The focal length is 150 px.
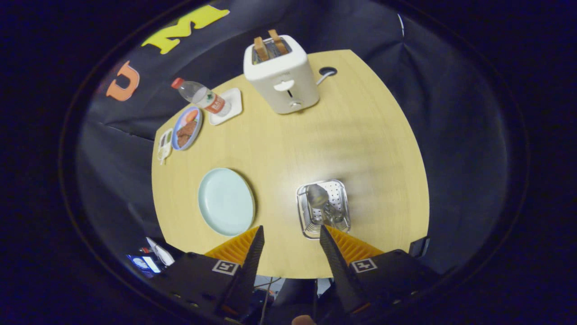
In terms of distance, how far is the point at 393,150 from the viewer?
276mm

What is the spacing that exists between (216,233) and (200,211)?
0.091 metres

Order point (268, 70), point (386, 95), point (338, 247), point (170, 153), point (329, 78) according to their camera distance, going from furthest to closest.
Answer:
point (170, 153) > point (329, 78) > point (386, 95) > point (268, 70) > point (338, 247)

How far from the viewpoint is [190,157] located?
433 millimetres

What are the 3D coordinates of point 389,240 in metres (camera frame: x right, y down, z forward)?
(0.221, 0.194, 0.232)

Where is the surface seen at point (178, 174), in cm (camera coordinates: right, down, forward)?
(-44.6, 3.7, 43.7)

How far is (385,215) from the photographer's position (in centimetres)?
25.3

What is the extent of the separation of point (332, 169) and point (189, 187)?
1.531 ft

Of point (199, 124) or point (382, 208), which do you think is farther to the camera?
point (199, 124)

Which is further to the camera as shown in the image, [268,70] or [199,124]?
[199,124]

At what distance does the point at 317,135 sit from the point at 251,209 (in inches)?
10.11

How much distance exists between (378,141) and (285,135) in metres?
0.229

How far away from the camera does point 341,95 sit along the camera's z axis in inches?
13.10

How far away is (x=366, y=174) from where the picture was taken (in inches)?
11.26

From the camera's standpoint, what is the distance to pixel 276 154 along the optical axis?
13.78 inches

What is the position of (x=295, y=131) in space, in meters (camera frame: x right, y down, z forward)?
(0.008, -0.099, 0.348)

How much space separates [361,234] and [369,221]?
0.038 metres

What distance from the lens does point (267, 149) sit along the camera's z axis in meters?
0.359

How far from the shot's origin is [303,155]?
0.333 meters

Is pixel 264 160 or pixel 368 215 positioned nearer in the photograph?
pixel 368 215

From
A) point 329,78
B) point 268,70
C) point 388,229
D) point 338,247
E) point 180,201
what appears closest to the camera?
point 338,247

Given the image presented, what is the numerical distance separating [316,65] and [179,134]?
0.590 meters

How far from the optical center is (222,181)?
366mm
